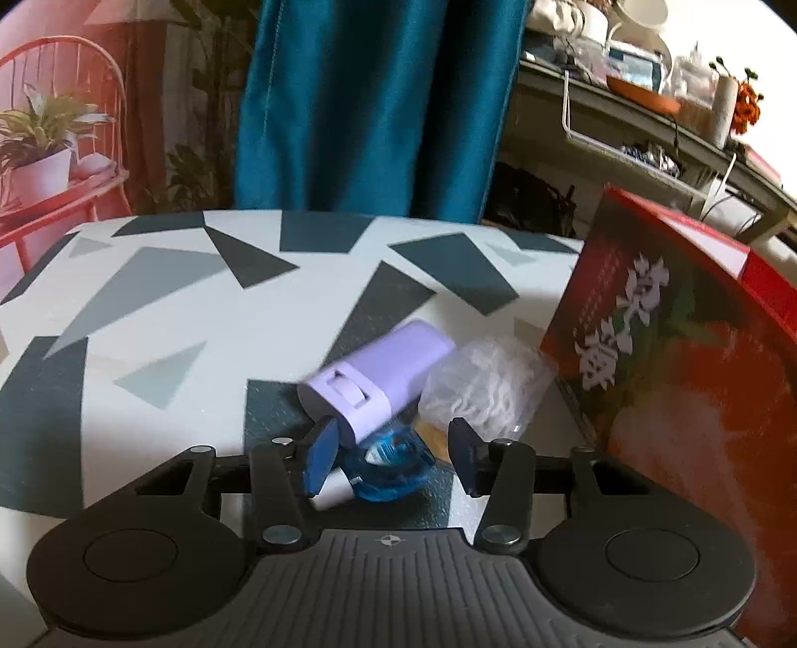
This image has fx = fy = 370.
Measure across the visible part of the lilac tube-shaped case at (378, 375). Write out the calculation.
Real size ~ 3.8 cm
Endpoints: (360, 348), (401, 409)
Apparent size = sqrt((401 - 360)**2 + (409 - 348)**2) = 73 px
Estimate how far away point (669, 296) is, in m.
0.13
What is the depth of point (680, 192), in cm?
49.3
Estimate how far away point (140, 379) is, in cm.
17.4
